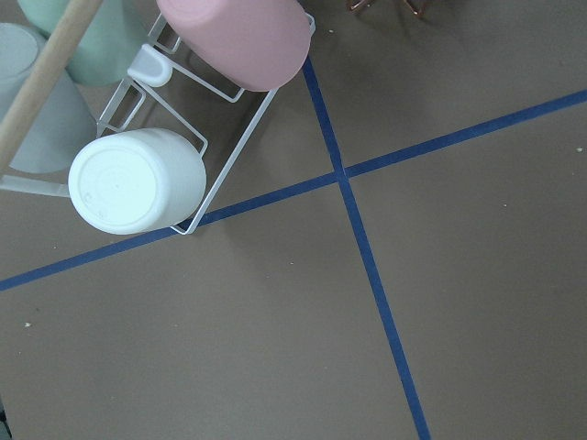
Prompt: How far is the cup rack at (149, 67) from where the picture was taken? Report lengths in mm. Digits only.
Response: 247

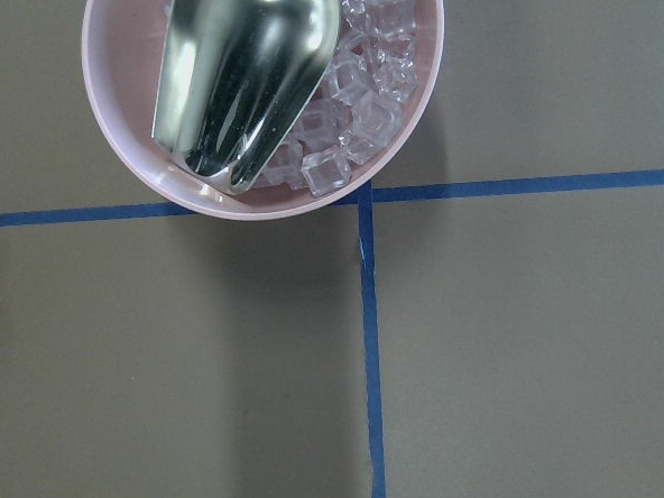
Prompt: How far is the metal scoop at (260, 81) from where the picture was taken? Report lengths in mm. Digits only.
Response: 297

